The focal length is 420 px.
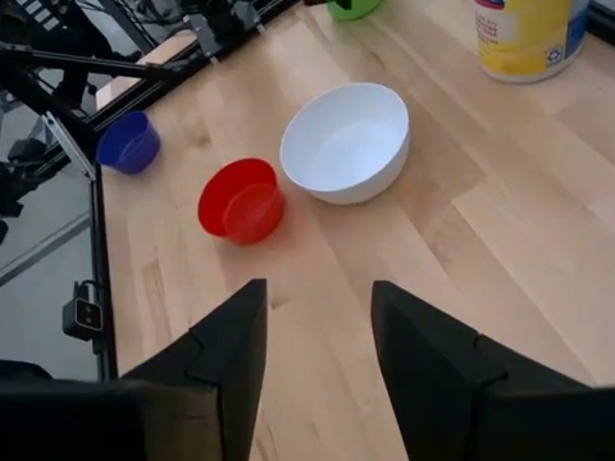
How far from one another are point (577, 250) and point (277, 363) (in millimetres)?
309

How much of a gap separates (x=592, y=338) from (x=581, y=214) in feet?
0.382

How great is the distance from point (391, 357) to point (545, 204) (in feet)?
1.283

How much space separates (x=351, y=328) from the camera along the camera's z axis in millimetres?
433

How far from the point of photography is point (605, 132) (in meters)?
0.425

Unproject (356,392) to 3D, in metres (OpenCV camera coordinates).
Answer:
(0.047, 0.155, 0.400)

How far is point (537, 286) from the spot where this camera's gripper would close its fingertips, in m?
0.341

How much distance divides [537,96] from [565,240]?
7.07 inches

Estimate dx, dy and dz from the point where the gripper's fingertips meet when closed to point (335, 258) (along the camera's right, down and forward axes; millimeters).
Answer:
(26, 13, 370)

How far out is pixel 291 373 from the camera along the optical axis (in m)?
0.435

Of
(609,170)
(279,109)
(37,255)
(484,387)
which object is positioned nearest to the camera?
(484,387)

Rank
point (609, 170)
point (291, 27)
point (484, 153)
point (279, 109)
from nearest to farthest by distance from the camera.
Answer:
point (609, 170) → point (484, 153) → point (279, 109) → point (291, 27)

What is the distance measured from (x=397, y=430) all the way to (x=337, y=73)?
0.490 metres

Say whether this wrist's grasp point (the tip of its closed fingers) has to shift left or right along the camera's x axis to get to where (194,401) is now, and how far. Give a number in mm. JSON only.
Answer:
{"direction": "left", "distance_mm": 18}

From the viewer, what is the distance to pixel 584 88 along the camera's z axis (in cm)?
45.6

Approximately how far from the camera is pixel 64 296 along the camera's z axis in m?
1.899

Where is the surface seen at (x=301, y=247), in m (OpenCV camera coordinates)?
(-0.008, 0.021, 0.505)

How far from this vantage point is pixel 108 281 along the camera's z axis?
0.621 meters

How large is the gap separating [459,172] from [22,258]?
246.5cm

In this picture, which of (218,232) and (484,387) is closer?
(484,387)

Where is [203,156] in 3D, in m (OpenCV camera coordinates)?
(-0.170, -0.120, 0.667)

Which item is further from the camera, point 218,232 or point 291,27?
point 291,27

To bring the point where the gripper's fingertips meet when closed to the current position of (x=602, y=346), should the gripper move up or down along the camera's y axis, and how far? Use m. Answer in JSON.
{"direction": "down", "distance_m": 0.075}

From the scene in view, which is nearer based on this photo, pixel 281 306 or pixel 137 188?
pixel 281 306

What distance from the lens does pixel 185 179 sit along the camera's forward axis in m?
0.657

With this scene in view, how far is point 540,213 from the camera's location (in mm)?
413

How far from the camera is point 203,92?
75.4 cm
